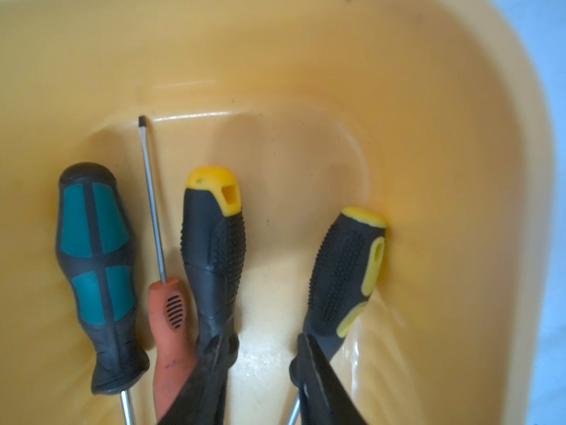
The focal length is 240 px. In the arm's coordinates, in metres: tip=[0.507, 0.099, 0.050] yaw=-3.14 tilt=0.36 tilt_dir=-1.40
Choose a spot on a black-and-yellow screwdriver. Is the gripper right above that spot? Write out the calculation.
Black-and-yellow screwdriver: at (347, 265)
Spot straight below the gripper: (267, 313)
Gap right in the picture ≈ 0.032 m
Gap up in the picture ≈ 0.033 m
Picture right, in the arm's axes = (cos(yaw), sin(yaw)) = (cos(-3.14), sin(-3.14)) = (-1.000, -0.002)
Picture up, in the arm's axes = (-sin(yaw), cos(yaw)) = (0.002, -1.000)
Move = gap right · picture right + gap up · picture up = 0.032 · (-1.000, -0.002) + 0.033 · (0.002, -1.000) = (-0.032, -0.033) m
New position = tip + move = (0.507, 0.099) + (-0.032, -0.033) = (0.475, 0.066) m
Distance to move = √((-0.032)² + (-0.033)²) = 0.046 m
Lined up (within 0.02 m)? 0.046 ≥ 0.02, so no
